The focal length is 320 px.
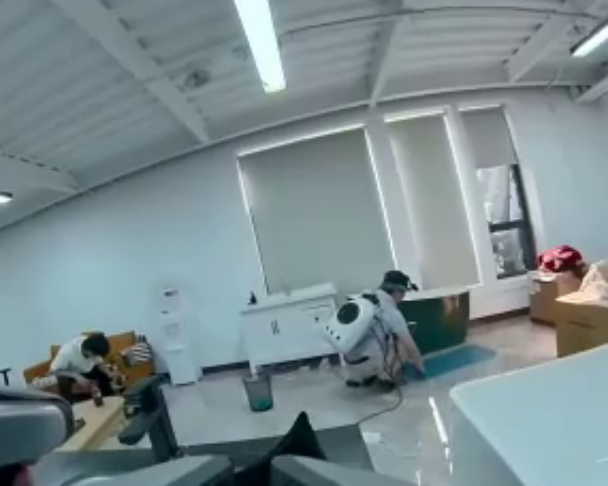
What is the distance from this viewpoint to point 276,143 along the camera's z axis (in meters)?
3.831

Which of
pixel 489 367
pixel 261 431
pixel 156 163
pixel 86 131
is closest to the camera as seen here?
pixel 261 431

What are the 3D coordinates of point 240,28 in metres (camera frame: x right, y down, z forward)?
(-0.429, -1.634, 2.237)

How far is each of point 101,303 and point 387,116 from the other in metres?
4.278

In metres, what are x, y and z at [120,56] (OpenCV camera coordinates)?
(-1.158, -1.294, 1.832)

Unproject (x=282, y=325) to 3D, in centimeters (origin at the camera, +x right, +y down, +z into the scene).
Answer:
(-20.4, 81.9, 314.1)

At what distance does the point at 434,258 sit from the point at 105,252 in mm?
4075

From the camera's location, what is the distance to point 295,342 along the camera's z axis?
3125 millimetres

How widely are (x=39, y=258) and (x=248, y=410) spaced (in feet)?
12.227

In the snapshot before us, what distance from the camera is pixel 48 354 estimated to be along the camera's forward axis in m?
3.510

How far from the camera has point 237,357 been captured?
360.3 centimetres

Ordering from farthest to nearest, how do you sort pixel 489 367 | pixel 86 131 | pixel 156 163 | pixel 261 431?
pixel 156 163, pixel 86 131, pixel 489 367, pixel 261 431

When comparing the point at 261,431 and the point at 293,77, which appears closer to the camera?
the point at 261,431

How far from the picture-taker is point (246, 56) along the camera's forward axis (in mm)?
2298

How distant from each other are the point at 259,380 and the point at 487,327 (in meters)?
2.691

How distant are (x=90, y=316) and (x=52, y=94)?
2.803 metres

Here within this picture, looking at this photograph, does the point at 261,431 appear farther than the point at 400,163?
No

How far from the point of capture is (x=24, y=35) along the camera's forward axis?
1.444 metres

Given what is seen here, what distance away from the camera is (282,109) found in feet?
11.621

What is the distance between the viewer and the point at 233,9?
6.638 ft

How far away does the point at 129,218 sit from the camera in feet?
12.200

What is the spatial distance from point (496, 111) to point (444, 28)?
5.354ft

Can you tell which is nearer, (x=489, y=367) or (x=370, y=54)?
(x=489, y=367)
